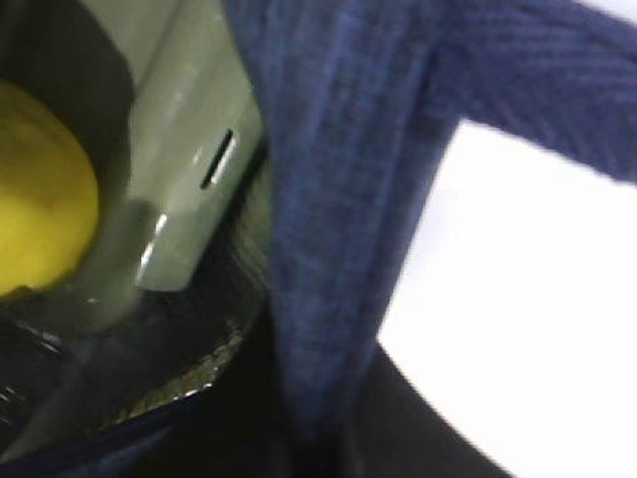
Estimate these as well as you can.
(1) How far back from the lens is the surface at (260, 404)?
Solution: ~8.2 cm
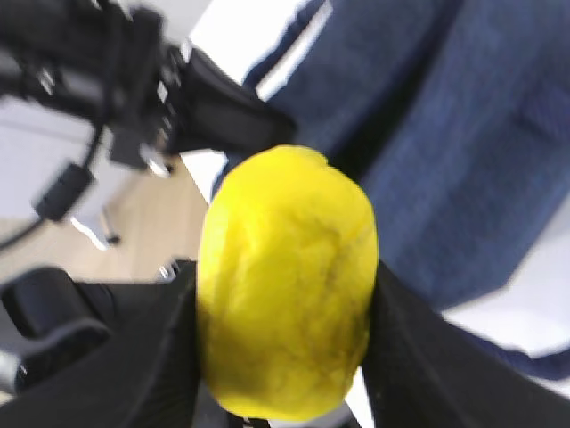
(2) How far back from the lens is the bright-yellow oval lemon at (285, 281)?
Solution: ~9.9 cm
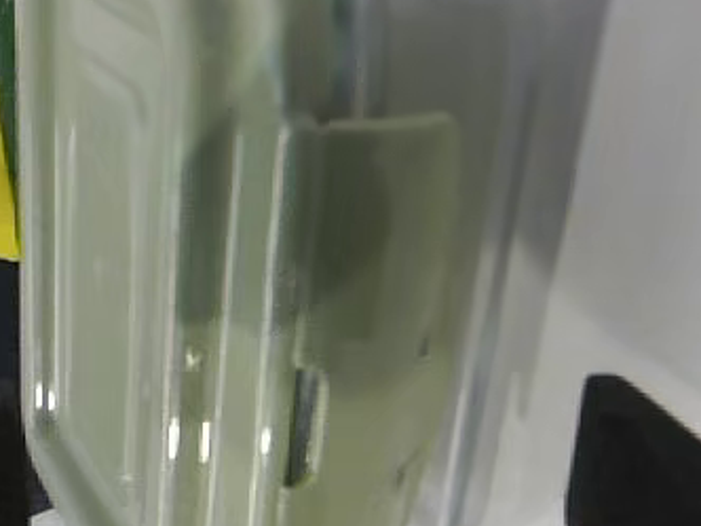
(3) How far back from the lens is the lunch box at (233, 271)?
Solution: ~13.1 cm
